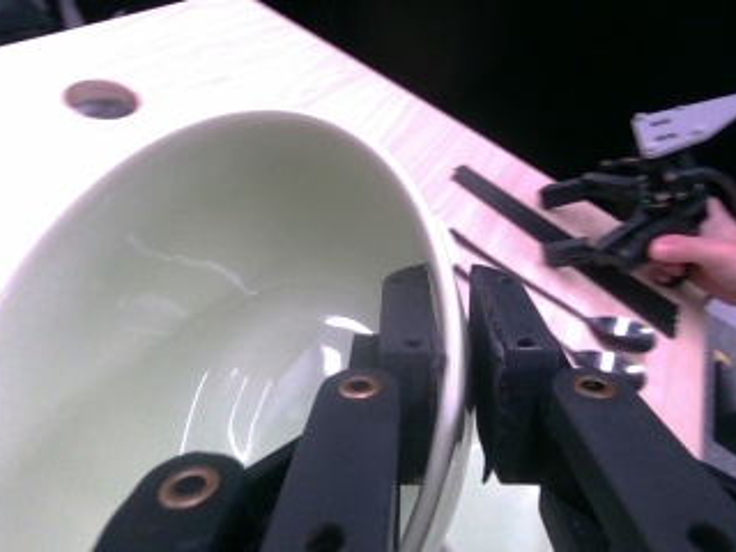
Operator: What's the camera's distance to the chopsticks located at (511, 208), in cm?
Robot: 45.9 centimetres
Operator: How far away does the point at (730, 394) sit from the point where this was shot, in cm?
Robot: 136.7 centimetres
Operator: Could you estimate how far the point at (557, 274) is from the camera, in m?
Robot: 0.420 metres
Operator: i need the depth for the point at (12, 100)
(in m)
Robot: 0.366 metres
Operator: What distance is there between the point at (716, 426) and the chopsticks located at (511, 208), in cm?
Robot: 124.6 centimetres
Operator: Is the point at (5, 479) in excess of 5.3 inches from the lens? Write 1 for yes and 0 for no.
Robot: 0
